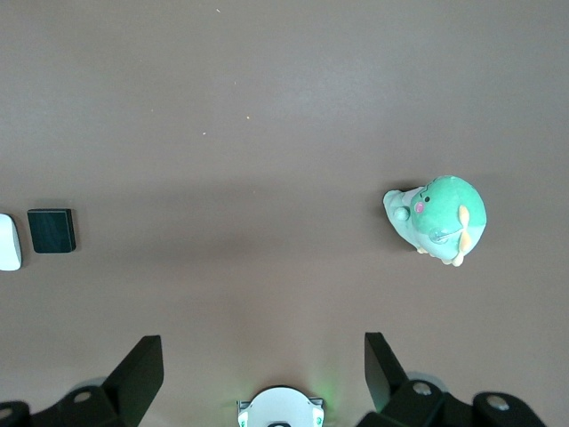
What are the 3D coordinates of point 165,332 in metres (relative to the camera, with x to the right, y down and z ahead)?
(-0.249, 0.242, 0.708)

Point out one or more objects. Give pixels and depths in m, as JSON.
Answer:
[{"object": "mouse", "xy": [7, 243], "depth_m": 0.640}, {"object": "phone", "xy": [52, 230], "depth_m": 0.634}]

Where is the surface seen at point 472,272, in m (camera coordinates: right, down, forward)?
(0.374, 0.116, 0.687)

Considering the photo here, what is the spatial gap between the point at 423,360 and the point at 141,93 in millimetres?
771

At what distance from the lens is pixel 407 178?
639 millimetres

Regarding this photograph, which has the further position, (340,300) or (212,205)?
(340,300)

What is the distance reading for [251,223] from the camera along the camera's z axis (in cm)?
65.5

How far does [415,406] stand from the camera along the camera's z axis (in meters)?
0.097

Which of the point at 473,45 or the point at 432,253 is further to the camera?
the point at 473,45

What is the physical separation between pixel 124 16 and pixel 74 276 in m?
0.488

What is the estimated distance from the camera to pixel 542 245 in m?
0.675

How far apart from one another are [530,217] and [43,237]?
92.8 cm

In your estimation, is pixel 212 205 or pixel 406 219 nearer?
pixel 406 219

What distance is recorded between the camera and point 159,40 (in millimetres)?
577

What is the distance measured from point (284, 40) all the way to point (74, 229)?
0.522m

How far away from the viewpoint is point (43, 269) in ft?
2.202

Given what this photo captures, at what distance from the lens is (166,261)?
2.199 ft

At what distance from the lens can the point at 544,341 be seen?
0.728m
